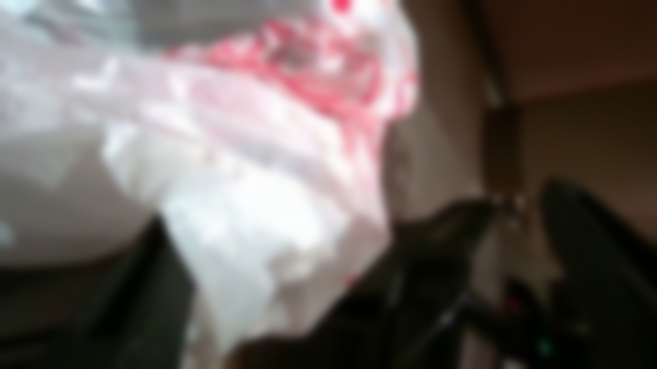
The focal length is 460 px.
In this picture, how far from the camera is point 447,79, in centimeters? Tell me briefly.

About 97.3 cm from the camera.

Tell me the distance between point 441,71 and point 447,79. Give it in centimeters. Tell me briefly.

roughly 2.7 cm

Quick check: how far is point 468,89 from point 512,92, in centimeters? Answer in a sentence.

It comes to 22.6 cm.

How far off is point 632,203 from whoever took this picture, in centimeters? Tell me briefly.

100.2 cm from the camera.

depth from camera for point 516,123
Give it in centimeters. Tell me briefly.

Looks like 108.1 cm.

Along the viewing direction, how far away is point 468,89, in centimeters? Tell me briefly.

Roughly 106.1 cm.

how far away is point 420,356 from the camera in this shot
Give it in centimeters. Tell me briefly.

Somewhere near 33.9 cm.

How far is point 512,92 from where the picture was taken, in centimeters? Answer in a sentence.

The depth is 121.4 cm.

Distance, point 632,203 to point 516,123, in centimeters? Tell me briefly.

30.8 cm

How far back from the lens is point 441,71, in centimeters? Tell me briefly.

Roughly 95.7 cm.

